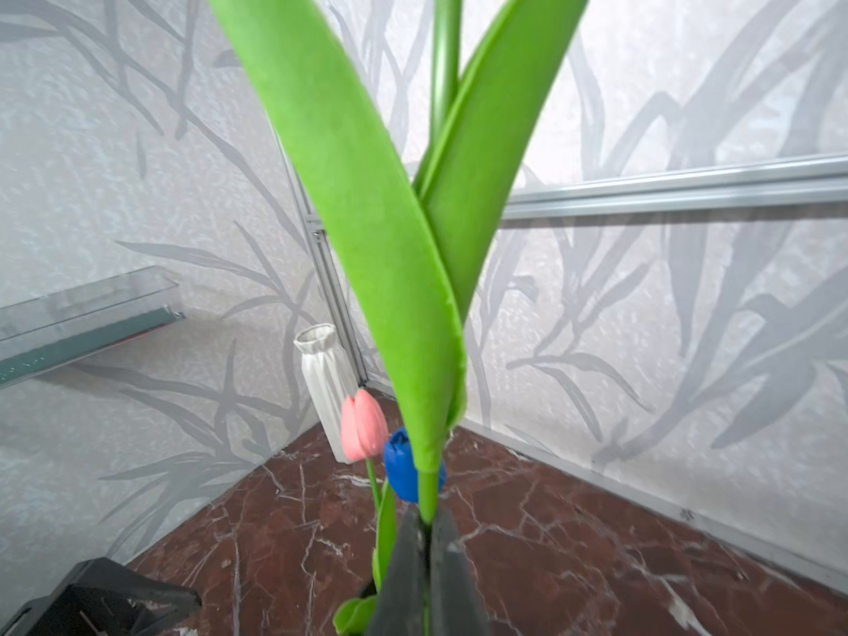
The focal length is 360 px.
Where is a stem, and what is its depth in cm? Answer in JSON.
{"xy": [426, 478], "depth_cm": 8.2}
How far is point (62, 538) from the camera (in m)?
0.586
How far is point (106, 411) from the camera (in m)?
0.608
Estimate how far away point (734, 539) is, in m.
0.427
